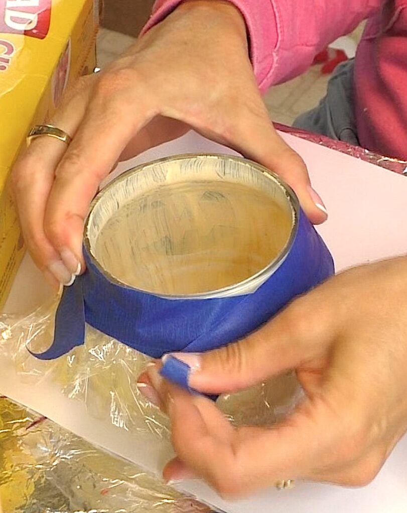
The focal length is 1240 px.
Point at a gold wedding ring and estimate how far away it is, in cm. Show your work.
Location: (48, 132)
Endpoints: (29, 131), (70, 135)
Size in the image = √((70 - 29)² + (135 - 131)²) = 41 px
True size ≈ 2.1 cm
Depth = focal length × true size / size in the image = 1240 × 2.1 / 41 = 63.5 cm
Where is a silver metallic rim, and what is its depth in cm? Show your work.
Location: (217, 292)
Endpoints: (85, 227), (297, 222)
Size in the image = √((297 - 85)² + (227 - 222)²) = 212 px
True size ≈ 9.4 cm
Depth = focal length × true size / size in the image = 1240 × 9.4 / 212 = 55.0 cm
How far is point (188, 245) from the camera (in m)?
0.626
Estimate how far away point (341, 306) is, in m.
0.559
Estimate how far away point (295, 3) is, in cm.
74.8
